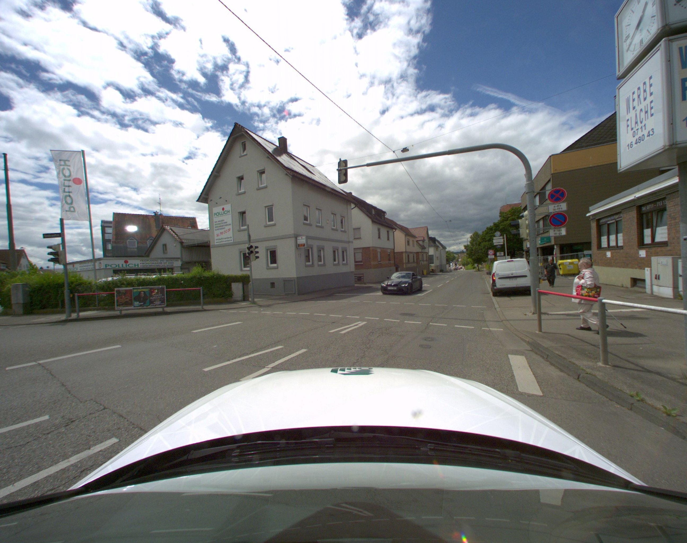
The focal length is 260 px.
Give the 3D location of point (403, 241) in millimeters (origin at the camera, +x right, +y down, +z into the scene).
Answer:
(9548, -4941, 44587)

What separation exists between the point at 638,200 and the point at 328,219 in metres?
18.1

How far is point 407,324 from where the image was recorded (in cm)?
706

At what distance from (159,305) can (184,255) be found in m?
14.9

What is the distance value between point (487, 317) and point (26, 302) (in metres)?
21.2

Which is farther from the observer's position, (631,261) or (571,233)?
(571,233)

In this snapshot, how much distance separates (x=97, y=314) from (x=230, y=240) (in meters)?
10.5

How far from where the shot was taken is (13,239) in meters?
18.5

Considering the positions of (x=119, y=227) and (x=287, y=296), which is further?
(x=119, y=227)

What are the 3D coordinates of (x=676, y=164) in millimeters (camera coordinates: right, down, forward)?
(4432, -1408, 3474)

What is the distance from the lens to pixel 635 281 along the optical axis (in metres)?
11.9

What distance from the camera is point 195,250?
83.3 feet

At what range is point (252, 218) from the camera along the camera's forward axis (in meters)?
19.6

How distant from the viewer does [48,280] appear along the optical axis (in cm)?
1297

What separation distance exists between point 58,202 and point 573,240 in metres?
40.6

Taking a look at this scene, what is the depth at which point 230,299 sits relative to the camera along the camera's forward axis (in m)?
14.6

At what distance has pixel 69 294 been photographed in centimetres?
1301

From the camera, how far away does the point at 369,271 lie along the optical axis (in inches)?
1234

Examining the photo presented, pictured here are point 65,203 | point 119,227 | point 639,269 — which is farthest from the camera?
point 119,227

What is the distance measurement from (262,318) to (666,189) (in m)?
15.3

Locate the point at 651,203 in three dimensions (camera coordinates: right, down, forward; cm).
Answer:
(1235, -267, 1047)

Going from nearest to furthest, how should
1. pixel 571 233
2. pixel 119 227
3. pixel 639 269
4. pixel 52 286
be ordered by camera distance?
pixel 639 269 < pixel 52 286 < pixel 571 233 < pixel 119 227
